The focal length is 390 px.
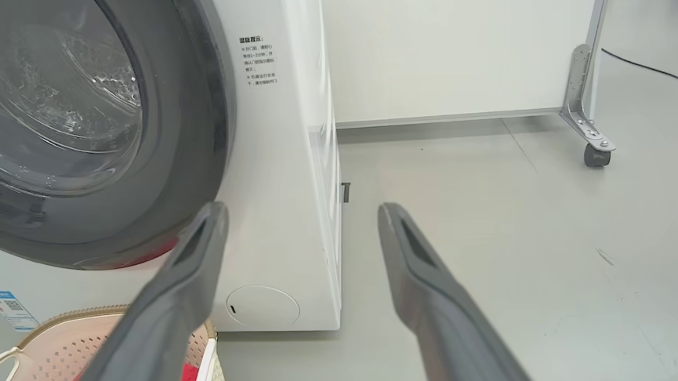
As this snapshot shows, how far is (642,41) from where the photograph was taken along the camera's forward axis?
4.961 feet

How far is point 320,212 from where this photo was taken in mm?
439

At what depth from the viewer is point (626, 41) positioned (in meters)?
1.53

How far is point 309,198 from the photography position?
16.63 inches

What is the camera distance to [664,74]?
1277 mm

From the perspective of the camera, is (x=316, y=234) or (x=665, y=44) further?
(x=665, y=44)

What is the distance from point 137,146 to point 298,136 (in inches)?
6.51

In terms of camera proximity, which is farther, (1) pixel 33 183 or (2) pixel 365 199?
(2) pixel 365 199

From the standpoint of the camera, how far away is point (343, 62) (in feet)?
3.03

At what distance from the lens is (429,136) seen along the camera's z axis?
1.08m

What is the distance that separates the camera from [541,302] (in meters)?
0.64

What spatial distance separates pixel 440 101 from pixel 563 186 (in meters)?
0.33

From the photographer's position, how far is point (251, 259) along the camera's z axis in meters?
0.48

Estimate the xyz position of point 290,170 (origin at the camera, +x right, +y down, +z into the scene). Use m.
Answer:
(-0.051, -0.021, 0.400)

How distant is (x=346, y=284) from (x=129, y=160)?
1.386 feet

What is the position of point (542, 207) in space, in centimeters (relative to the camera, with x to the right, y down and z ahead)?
(39.8, 3.2, 82.0)

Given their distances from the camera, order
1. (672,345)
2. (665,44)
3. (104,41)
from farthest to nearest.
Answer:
(665,44), (672,345), (104,41)

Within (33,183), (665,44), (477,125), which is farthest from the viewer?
(665,44)

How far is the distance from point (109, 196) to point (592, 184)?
0.91 m

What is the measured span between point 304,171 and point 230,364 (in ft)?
1.14

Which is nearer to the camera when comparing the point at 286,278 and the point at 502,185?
the point at 286,278

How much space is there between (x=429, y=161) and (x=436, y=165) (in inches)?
1.04

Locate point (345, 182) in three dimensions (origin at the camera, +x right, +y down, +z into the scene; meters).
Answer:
(0.013, -0.020, 0.933)
